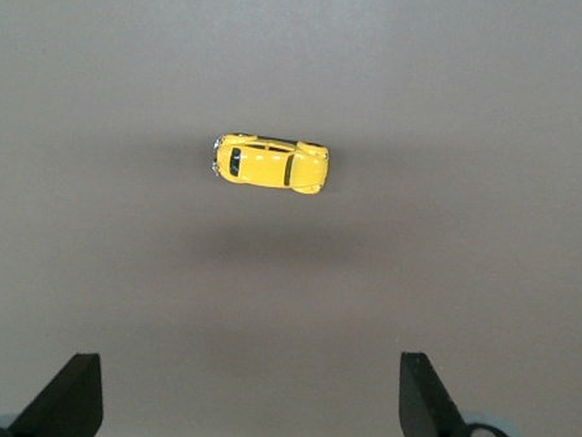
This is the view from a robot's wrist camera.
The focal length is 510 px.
The yellow beetle car length? Use inches. No need to be exact. Digits only.
4
how far away is the yellow beetle car from the camera in this shot
Use inches. No need to be exact. Digits only.
18
Teleop here, how wide is the yellow beetle car so I can set the jaws? Use inches. No need to be exact. Digits only.
2
